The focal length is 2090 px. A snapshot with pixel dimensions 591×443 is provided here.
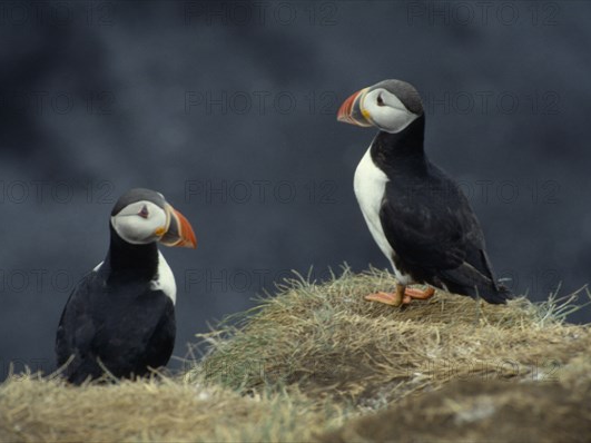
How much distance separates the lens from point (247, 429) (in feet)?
33.3

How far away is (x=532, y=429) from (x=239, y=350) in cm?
851

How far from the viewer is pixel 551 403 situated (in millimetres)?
8602

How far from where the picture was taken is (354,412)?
45.4 feet

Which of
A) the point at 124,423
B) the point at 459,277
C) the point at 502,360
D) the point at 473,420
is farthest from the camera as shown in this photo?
the point at 459,277

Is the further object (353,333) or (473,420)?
(353,333)

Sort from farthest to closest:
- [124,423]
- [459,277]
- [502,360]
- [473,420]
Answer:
[459,277] > [502,360] > [124,423] > [473,420]

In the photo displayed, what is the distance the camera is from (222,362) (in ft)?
55.2

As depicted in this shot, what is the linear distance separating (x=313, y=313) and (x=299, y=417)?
20.1 feet

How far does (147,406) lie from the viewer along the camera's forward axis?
11202 mm

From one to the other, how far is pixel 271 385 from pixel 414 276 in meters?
3.89

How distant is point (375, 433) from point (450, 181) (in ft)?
33.9

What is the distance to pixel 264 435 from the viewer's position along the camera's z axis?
10180 mm

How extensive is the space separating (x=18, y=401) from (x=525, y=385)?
3305 millimetres

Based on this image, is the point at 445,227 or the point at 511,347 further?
the point at 445,227

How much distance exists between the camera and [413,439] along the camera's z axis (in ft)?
28.1

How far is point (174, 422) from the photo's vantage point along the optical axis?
10.9m

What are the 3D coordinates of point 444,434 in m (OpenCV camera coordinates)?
(0.61, 0.87, 8.52)

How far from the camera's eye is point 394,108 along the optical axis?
60.5 ft

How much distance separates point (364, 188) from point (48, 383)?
7524mm

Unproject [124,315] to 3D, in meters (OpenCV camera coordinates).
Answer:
(-1.27, 0.70, 15.54)

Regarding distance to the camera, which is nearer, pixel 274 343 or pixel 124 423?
pixel 124 423

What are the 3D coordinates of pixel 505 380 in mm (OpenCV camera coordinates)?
(1414, 1066, 14079)
